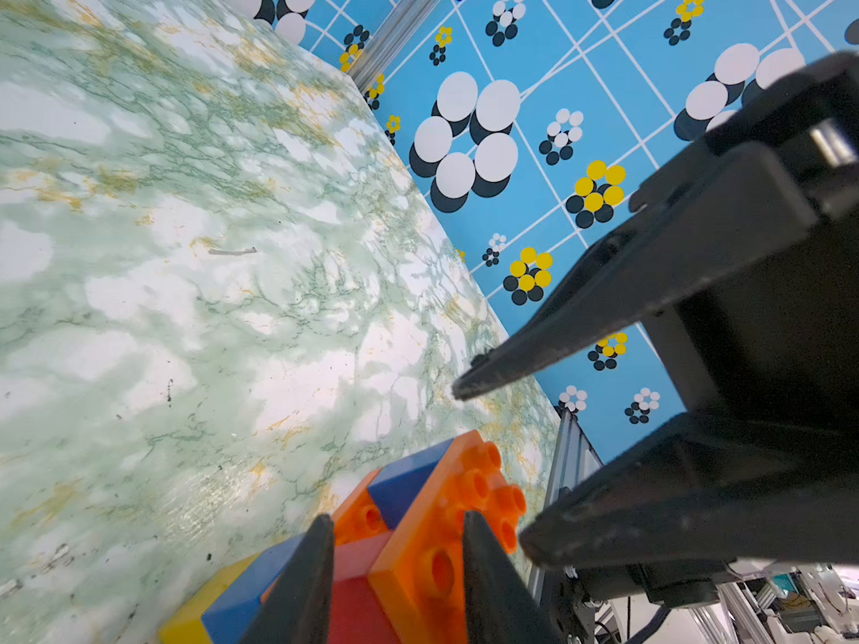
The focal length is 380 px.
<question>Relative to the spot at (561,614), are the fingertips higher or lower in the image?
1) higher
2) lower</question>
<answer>1</answer>
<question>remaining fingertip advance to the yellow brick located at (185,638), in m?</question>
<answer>0.013 m</answer>
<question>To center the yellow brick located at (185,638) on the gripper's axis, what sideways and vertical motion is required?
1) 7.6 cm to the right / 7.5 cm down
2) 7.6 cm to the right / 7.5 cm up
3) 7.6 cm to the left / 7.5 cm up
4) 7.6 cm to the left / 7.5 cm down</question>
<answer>4</answer>
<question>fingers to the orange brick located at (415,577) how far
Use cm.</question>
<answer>1.1 cm</answer>
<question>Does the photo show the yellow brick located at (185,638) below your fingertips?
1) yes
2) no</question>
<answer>1</answer>
